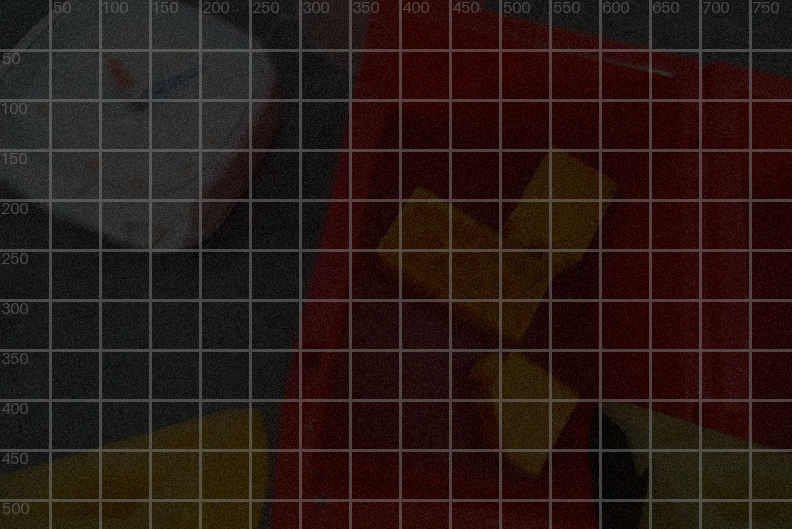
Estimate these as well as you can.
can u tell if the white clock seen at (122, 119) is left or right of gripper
Left.
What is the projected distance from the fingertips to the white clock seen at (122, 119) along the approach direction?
About 5.7 inches.
